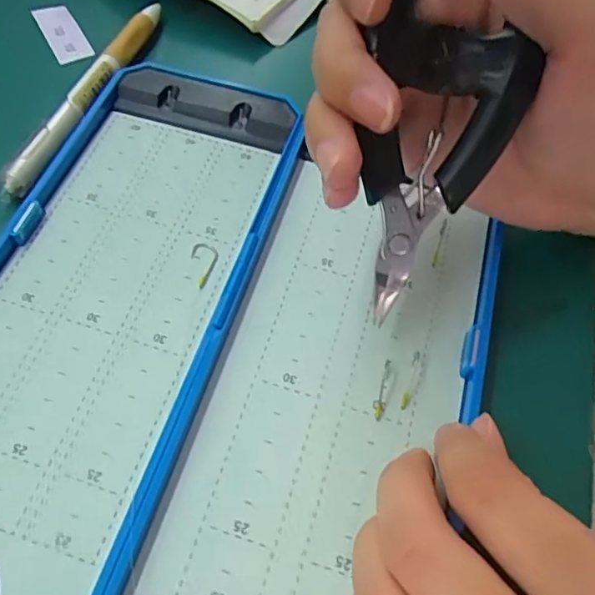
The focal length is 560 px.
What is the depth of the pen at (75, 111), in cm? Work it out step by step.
Edges: (159, 4), (3, 197)
Physical size across the view ≈ 11.3 cm
Apparent size = √((159 - 3)² + (197 - 4)²) = 248 px
Depth = focal length · physical size / apparent size = 560 · 11.3 / 248 = 25.5 cm
